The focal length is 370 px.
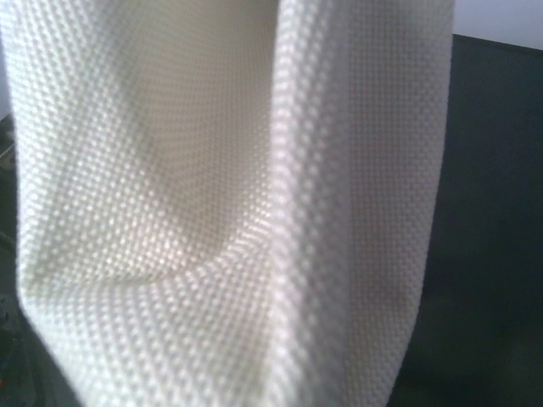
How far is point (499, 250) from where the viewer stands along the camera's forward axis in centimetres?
32.7

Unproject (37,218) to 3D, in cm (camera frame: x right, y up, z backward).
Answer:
(-4.4, -0.3, -7.0)

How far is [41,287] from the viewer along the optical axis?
0.070m

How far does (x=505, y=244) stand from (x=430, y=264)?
69 millimetres

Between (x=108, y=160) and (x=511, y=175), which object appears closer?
(x=108, y=160)

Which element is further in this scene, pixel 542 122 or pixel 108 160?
pixel 542 122

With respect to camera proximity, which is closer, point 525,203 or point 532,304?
point 532,304

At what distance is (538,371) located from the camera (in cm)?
26.5

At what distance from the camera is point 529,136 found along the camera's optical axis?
1.271 feet

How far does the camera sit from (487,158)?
15.36 inches

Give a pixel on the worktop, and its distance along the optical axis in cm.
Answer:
(540, 212), 33.5 cm

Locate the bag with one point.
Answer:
(209,212)

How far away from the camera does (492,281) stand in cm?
31.4

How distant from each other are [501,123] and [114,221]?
0.460 meters

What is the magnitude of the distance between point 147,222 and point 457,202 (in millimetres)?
370

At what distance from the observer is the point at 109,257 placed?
72 millimetres

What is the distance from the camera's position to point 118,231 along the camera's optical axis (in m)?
0.073

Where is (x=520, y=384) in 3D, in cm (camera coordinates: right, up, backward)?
(18.6, -13.6, -26.4)

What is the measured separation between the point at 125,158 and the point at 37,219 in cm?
2.0
